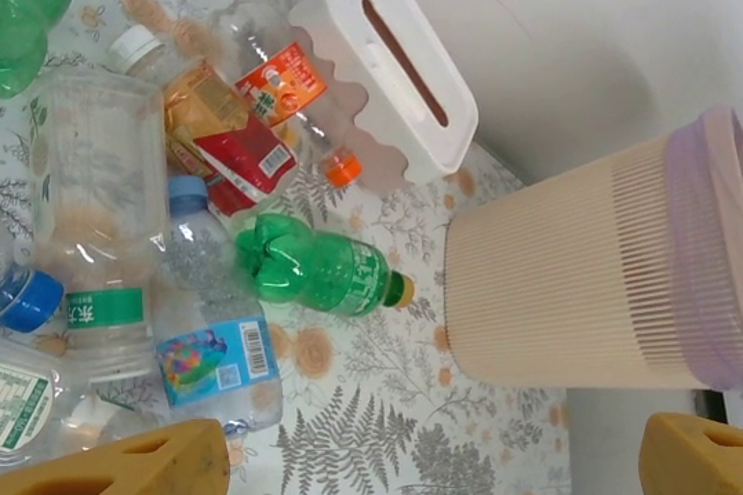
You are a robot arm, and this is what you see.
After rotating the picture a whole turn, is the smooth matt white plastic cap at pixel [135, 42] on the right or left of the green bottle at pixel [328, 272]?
Left
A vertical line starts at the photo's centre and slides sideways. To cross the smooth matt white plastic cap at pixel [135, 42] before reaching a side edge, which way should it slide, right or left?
Left
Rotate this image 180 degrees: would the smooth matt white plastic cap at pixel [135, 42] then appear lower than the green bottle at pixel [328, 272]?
Yes
